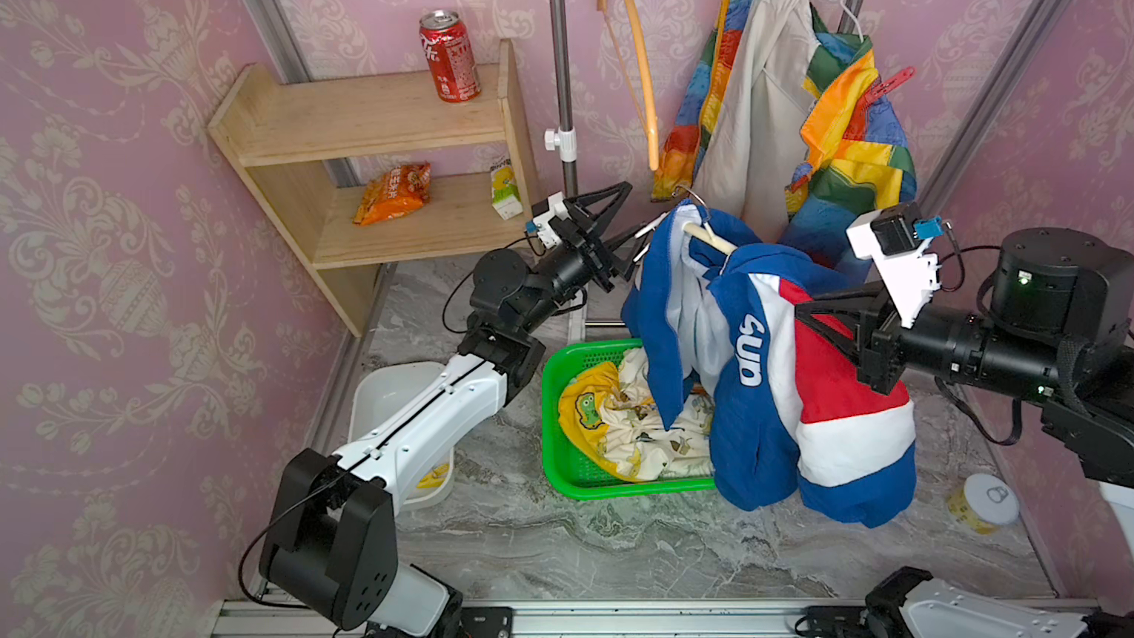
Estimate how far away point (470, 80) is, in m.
0.80
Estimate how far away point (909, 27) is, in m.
0.89
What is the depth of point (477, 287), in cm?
56.1
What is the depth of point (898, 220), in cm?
40.8
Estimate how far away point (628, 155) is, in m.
1.08
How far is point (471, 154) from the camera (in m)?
1.08
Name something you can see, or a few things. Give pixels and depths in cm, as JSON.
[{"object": "red soda can", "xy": [453, 64], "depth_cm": 76.8}]
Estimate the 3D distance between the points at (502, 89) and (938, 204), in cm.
91.7
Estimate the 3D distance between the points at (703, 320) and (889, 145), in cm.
32.5
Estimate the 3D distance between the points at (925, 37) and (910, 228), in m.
0.68
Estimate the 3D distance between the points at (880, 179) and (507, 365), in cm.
51.3
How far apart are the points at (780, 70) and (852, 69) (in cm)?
12.8
